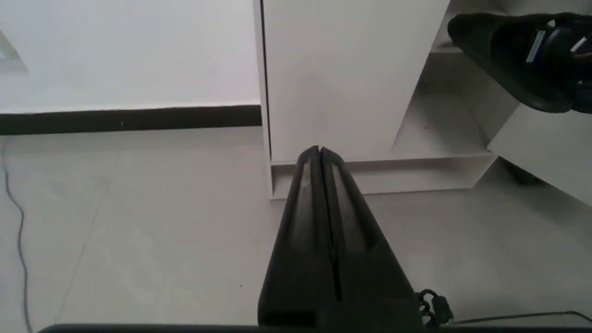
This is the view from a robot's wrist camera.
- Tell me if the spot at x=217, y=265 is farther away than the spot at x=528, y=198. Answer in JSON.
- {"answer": false}
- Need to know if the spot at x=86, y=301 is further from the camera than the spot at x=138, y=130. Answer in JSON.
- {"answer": false}
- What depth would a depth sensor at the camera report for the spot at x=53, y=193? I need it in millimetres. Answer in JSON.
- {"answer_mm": 621}
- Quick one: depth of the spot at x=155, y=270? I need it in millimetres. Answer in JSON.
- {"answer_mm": 536}
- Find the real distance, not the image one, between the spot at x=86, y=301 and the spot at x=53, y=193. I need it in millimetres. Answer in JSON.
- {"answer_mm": 259}
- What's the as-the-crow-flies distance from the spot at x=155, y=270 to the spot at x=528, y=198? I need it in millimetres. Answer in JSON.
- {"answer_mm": 803}
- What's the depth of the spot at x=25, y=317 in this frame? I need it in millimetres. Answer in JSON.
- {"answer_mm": 483}
